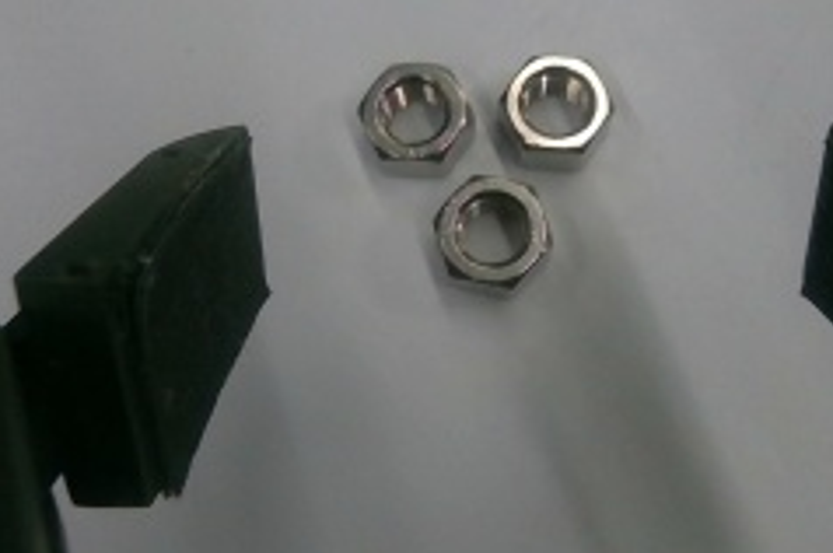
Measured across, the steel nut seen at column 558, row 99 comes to 2cm.
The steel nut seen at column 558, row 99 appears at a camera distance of 16cm.
